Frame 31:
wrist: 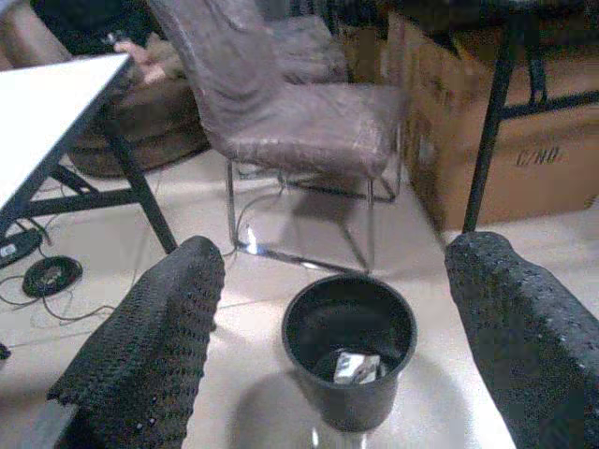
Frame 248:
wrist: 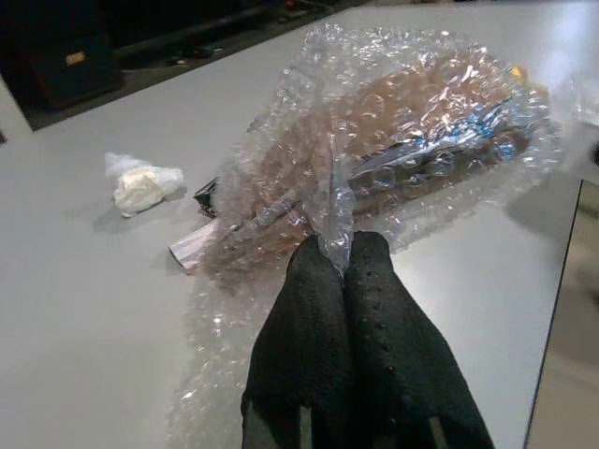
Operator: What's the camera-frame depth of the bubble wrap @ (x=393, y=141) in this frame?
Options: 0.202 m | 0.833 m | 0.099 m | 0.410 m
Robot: 0.099 m
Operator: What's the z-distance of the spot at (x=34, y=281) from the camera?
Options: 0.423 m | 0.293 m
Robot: 0.293 m
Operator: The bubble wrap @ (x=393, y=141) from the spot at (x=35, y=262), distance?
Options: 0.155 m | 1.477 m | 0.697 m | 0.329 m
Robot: 0.329 m
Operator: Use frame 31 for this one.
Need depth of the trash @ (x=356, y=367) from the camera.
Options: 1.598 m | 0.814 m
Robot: 0.814 m
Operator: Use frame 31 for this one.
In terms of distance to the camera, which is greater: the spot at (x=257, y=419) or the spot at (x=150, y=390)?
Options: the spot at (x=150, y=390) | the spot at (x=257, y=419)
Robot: the spot at (x=257, y=419)
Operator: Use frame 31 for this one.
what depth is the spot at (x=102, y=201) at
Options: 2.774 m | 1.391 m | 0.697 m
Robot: 0.697 m
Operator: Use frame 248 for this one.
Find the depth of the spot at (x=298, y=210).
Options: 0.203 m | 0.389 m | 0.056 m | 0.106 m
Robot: 0.106 m
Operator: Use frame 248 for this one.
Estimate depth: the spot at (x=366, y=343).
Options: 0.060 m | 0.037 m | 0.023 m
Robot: 0.060 m
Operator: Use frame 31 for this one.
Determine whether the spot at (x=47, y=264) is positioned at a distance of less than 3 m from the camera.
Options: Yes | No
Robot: Yes
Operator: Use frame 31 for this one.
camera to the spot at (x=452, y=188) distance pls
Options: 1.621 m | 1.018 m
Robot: 1.018 m
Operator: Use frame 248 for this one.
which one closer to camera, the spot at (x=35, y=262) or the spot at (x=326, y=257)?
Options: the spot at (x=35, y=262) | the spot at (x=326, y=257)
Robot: the spot at (x=326, y=257)
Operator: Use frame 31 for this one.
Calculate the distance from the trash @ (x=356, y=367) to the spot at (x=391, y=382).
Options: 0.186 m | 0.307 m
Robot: 0.186 m
